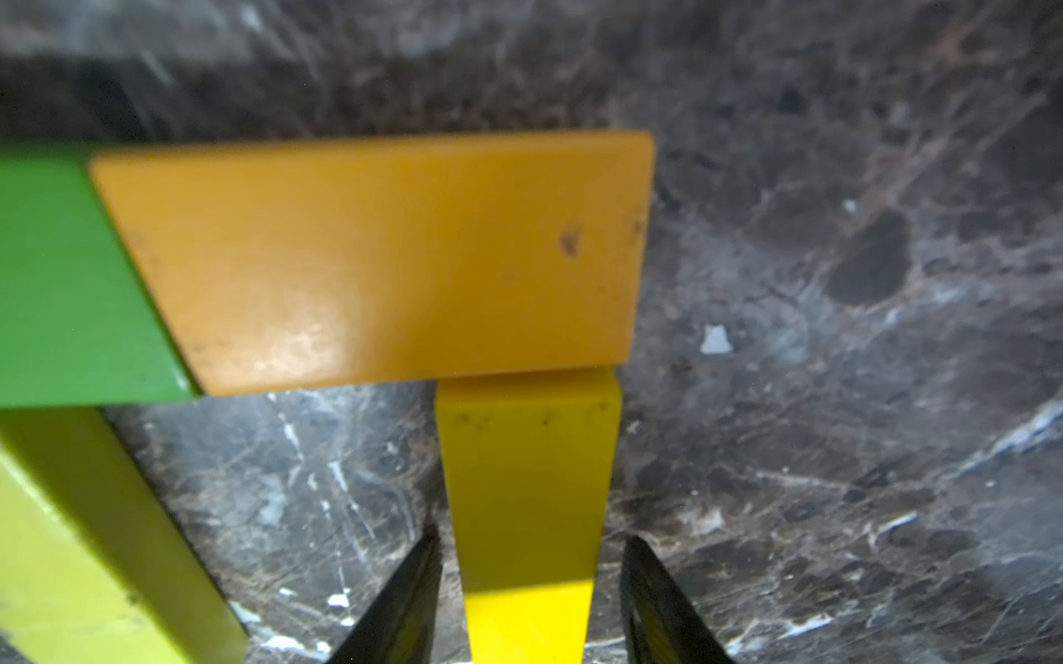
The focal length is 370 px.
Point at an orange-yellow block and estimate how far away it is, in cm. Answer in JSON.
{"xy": [378, 259], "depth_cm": 4.6}
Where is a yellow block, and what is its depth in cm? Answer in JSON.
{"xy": [526, 430], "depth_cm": 6.2}
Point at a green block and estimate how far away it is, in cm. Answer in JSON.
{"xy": [86, 351], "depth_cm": 4.8}
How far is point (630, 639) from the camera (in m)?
0.087
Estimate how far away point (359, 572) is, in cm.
9.7
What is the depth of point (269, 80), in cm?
4.8
